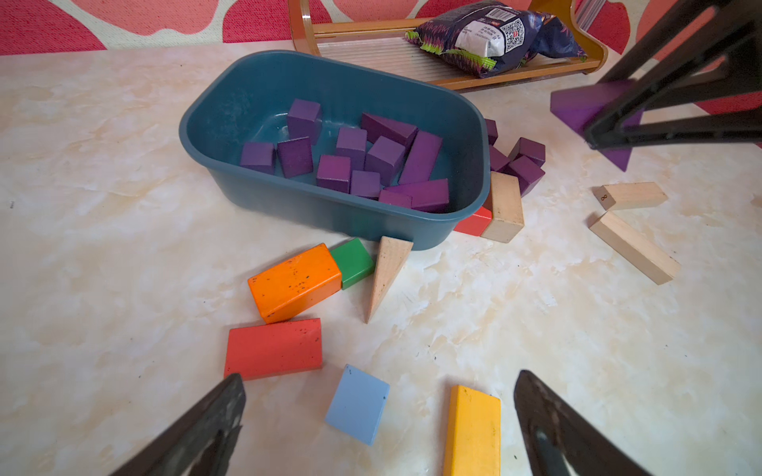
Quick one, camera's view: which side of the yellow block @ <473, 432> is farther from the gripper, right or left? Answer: right
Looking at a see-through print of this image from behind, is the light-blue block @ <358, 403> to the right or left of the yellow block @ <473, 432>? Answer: right
